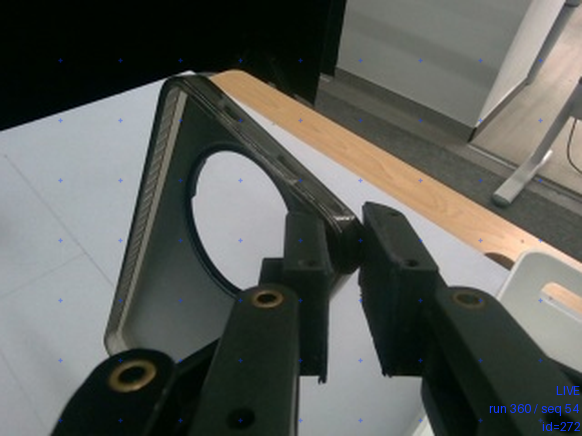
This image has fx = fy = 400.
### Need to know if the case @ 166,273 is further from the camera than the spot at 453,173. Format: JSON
{"result": false}

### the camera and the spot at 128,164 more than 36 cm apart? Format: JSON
{"result": true}

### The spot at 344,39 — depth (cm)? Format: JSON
{"result_cm": 192.1}

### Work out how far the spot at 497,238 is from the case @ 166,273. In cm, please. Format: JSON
{"result_cm": 42.4}

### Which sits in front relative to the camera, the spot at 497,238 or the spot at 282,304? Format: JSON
{"result": "spot at 282,304"}

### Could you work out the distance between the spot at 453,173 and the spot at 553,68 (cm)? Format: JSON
{"result_cm": 155.1}

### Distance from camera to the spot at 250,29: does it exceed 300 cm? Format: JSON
{"result": false}

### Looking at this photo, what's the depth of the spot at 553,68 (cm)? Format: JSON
{"result_cm": 246.6}

